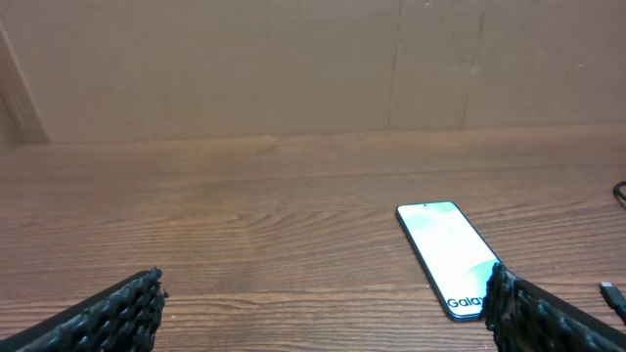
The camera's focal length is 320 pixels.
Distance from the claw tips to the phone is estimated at 0.265 m.
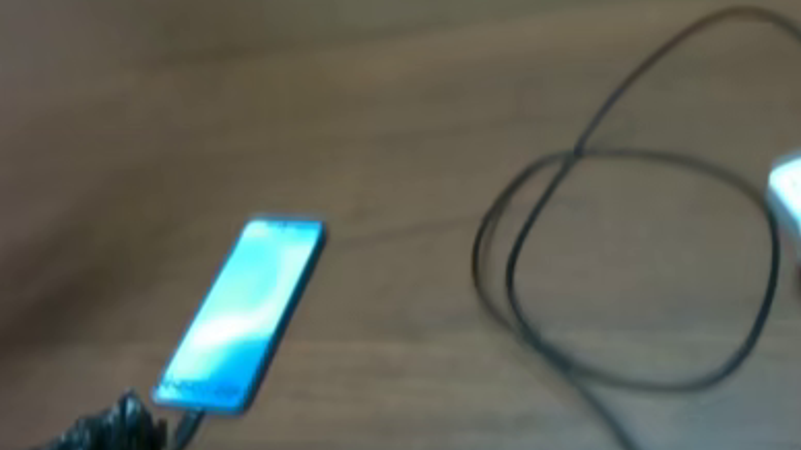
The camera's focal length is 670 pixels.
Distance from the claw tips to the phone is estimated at 0.428 m.
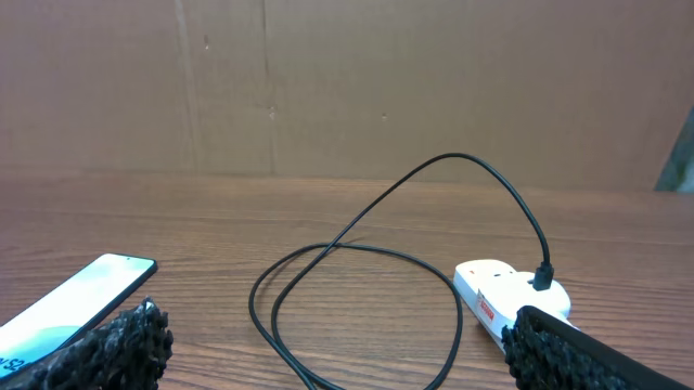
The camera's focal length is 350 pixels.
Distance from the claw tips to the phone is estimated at 0.363 m.
